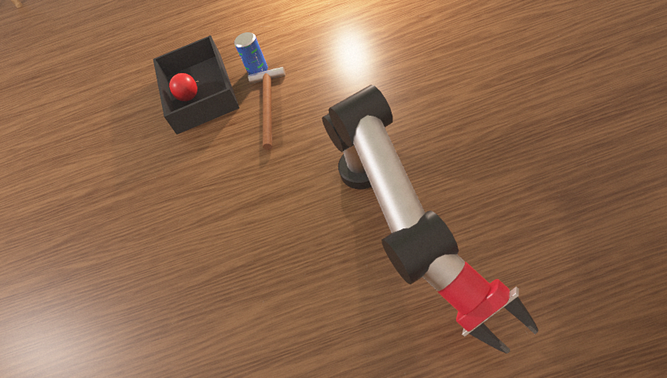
Prompt: How much distance separates the camera from the can near (250,53) in centimetres? Number only.
Response: 138.1

Prompt: How far is the hammer near (267,101) from me, looking through this camera in centimetres? Number only.
Response: 134.1

Prompt: Distance from the hammer near (267,101) to the spot at pixel (635,17) in centimetres? Number only.
Response: 102.3

Prompt: How far apart, point to point, are the spot at pixel (491,149) and the can near (250,53) in centimetres? Number only.
Response: 74.2

Prompt: Can you tell how far the spot at pixel (477,319) is from the camera in centimetres? Number only.
Response: 75.9

Prompt: Using depth, how far is the spot at pixel (376,190) from the spot at pixel (477,319) in centimetres? Number only.
Response: 27.0

Prompt: How far does the spot at pixel (325,236) lie from the point of view of this shot in centimetres? Number only.
Response: 106.4

Prompt: What distance is the spot at pixel (376,190) from the camera at in centimetres? Number only.
Response: 82.8

